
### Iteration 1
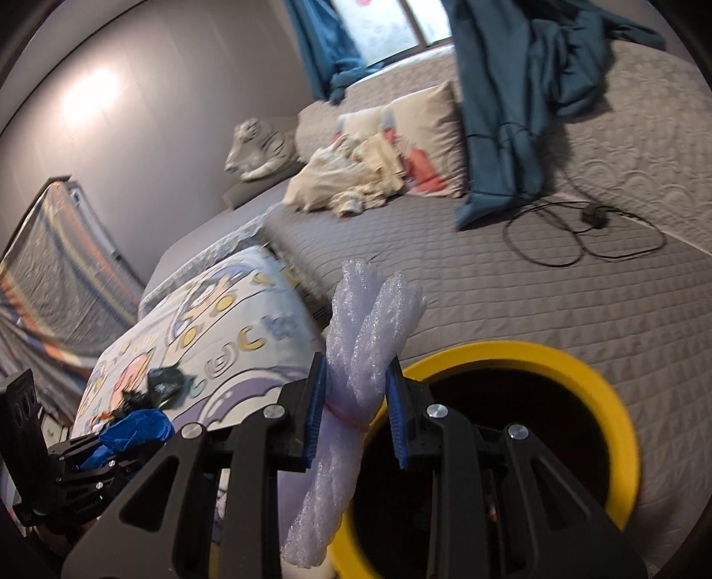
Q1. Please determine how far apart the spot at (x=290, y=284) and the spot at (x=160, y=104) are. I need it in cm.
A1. 224.6

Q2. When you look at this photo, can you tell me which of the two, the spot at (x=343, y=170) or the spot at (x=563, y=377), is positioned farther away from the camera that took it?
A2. spot at (x=343, y=170)

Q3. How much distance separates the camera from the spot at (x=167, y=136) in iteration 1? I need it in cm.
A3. 160.1


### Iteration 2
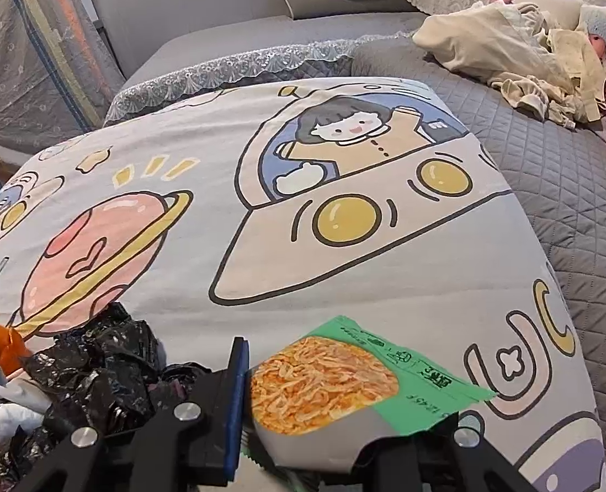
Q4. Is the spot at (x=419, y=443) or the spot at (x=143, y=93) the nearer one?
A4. spot at (x=419, y=443)

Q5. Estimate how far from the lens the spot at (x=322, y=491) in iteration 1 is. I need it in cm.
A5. 8.7

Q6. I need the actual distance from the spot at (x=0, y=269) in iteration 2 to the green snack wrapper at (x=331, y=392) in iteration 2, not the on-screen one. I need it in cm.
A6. 37.9


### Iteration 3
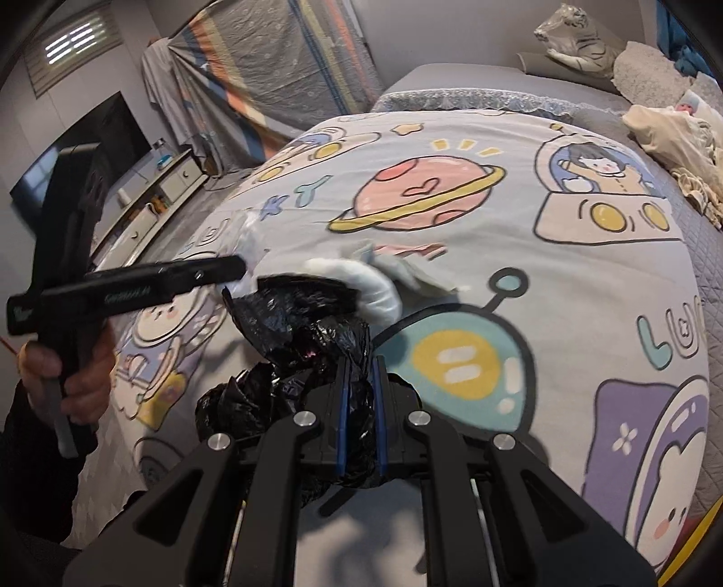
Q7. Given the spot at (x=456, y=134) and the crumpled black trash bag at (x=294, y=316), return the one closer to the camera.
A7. crumpled black trash bag at (x=294, y=316)

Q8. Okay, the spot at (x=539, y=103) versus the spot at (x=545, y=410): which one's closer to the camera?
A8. spot at (x=545, y=410)


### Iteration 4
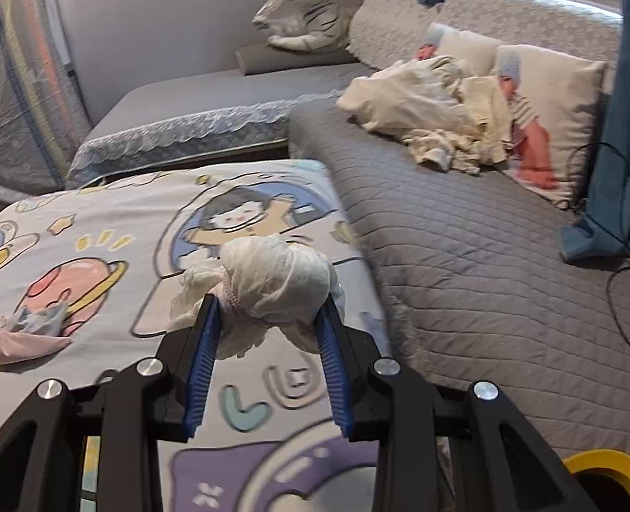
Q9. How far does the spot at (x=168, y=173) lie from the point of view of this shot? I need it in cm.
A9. 54.8

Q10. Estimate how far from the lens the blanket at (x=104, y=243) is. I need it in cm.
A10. 41.5

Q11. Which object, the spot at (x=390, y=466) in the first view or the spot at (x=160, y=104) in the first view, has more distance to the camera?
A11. spot at (x=160, y=104) in the first view


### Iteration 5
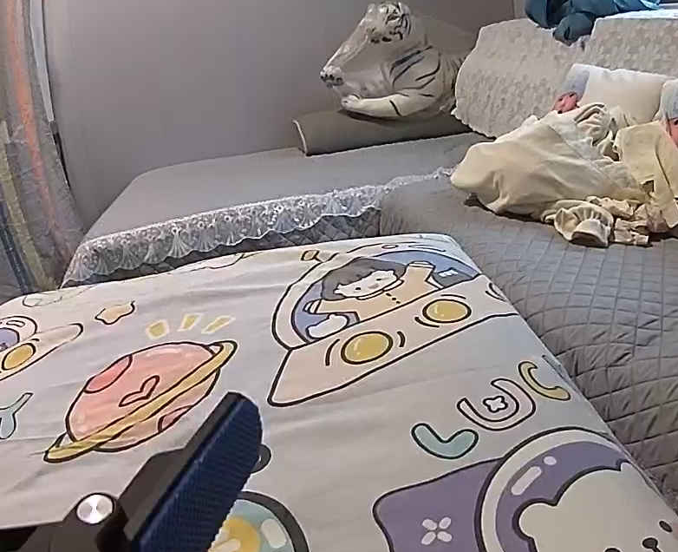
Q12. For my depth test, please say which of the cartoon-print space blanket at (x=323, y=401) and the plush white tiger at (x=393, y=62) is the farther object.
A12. plush white tiger

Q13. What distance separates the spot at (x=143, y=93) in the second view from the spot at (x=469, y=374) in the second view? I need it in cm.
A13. 130.7

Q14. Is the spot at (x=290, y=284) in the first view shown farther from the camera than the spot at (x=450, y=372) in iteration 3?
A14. yes

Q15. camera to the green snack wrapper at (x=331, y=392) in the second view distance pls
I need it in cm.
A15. 8.0

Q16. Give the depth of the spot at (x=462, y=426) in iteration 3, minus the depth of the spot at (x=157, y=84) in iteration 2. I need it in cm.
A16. -92.5

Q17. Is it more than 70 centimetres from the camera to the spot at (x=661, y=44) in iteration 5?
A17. yes

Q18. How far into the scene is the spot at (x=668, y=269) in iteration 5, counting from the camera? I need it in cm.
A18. 77.3

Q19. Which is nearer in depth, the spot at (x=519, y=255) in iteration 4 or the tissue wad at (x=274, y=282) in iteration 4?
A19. tissue wad at (x=274, y=282) in iteration 4

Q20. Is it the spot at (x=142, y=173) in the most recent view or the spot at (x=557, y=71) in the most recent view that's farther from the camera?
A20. spot at (x=142, y=173) in the most recent view

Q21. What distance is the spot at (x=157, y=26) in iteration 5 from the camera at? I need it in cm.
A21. 210.2

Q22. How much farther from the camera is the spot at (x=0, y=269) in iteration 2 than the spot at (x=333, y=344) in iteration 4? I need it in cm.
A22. 16.1

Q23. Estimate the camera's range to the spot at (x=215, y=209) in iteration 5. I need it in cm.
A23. 150.9

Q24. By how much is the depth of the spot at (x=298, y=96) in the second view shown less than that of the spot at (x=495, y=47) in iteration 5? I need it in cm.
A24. 162.6

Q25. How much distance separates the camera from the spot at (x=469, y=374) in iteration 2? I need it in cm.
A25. 14.3

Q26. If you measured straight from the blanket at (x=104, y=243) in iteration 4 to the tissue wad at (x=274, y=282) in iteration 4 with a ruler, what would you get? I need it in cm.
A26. 42.1

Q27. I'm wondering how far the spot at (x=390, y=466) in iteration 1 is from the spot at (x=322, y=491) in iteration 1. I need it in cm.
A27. 15.8

